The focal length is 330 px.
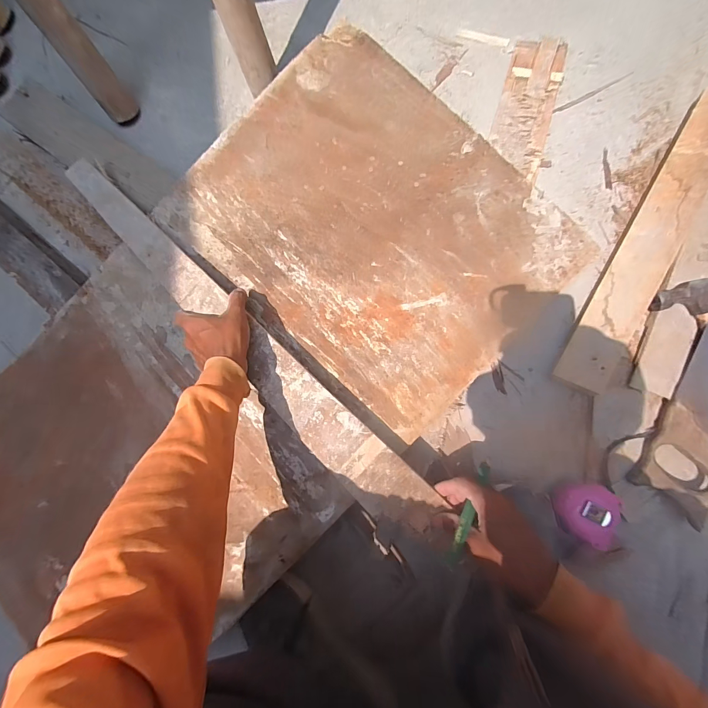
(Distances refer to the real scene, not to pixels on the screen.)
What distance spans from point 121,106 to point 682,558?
1128mm

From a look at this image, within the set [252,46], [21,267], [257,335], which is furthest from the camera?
[21,267]

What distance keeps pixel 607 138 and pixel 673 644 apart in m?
0.715

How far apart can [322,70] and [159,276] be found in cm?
40.8

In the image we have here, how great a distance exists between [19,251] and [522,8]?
944mm

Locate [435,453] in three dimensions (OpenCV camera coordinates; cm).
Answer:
(12.3, 14.9, 49.4)

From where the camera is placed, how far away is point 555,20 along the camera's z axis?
1.737 feet

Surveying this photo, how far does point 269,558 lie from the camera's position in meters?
0.461

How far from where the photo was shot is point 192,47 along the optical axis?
617mm

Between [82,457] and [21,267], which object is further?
[21,267]

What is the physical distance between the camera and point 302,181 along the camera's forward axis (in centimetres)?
50.5

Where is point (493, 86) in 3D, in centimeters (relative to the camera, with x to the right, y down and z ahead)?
(22.4, -43.1, 53.1)

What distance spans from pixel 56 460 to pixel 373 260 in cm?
58.1

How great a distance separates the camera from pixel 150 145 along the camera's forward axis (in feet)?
2.017

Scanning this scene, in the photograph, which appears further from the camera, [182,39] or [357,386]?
[182,39]

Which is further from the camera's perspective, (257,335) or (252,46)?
(252,46)

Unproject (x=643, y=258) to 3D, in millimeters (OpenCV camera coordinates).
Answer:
(390, -128, 444)

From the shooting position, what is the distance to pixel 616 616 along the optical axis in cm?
29.2

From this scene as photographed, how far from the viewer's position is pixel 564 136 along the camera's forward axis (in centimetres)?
51.4

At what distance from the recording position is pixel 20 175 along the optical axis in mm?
645

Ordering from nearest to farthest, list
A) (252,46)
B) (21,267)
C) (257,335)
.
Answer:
(257,335), (252,46), (21,267)

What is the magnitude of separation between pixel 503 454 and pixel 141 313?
1.977 feet

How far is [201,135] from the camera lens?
0.608m
